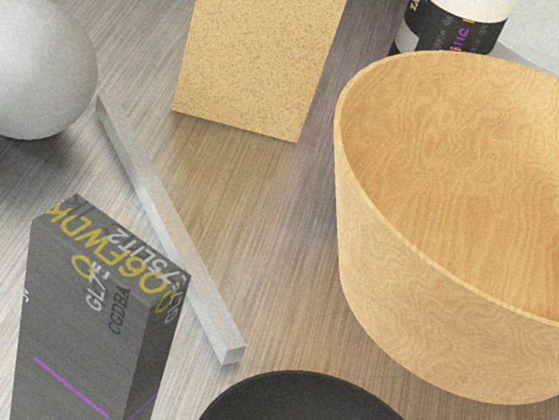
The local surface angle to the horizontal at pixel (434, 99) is 71 degrees.
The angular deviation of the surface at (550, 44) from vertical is 17 degrees.
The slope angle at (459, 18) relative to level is 89 degrees.
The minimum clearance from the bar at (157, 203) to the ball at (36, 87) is 0.5 inches.
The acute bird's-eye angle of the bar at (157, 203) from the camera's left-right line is 64 degrees.
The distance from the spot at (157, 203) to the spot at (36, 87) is 2.9 inches.
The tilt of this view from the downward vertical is 50 degrees.
